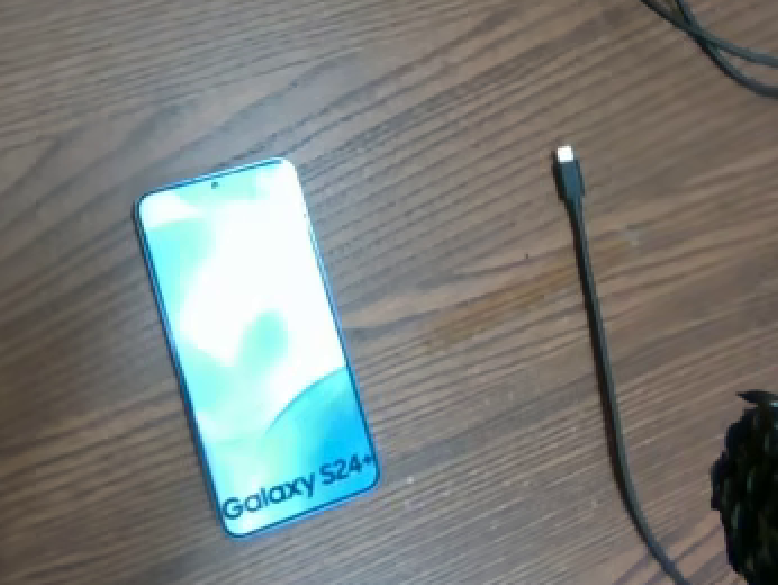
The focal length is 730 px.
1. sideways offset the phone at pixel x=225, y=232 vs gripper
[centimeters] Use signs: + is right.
-4.5
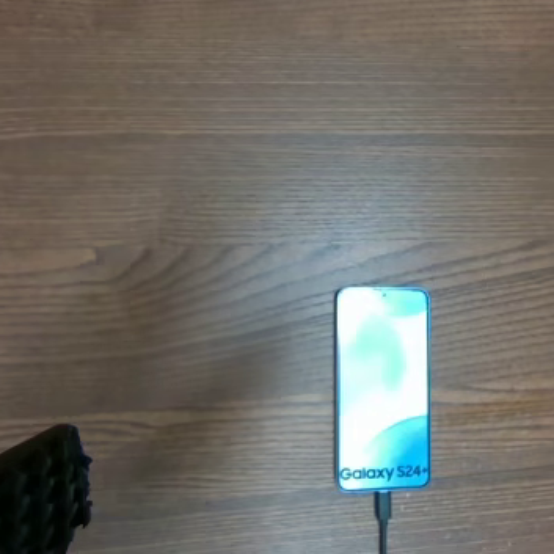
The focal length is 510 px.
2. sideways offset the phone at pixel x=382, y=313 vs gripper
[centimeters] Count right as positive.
+4.0
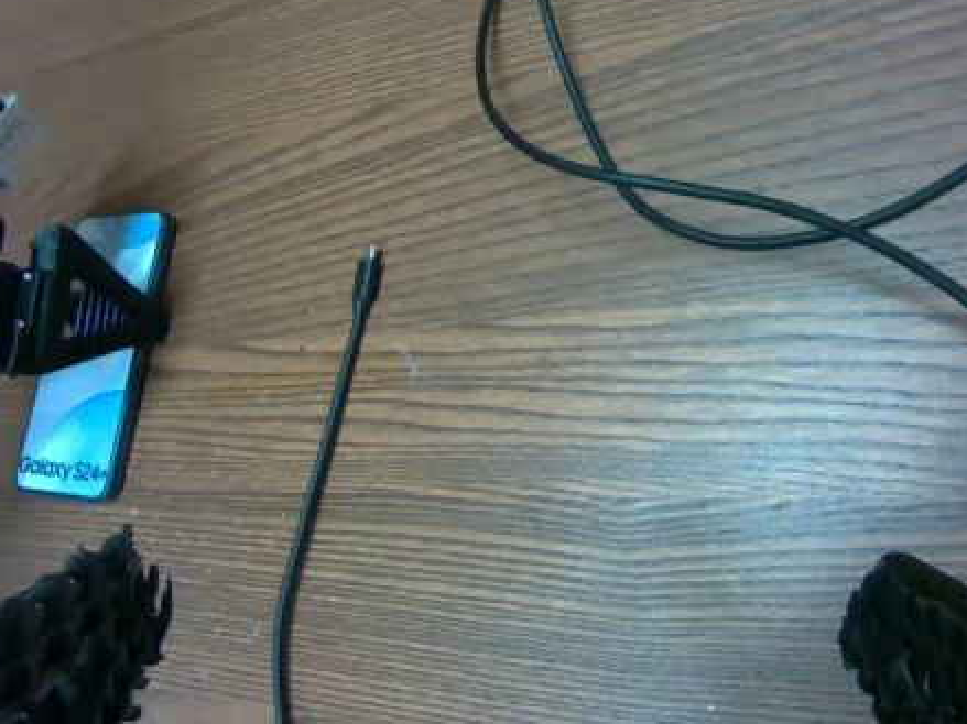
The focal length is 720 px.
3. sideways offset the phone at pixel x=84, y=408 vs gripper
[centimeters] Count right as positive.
-23.4
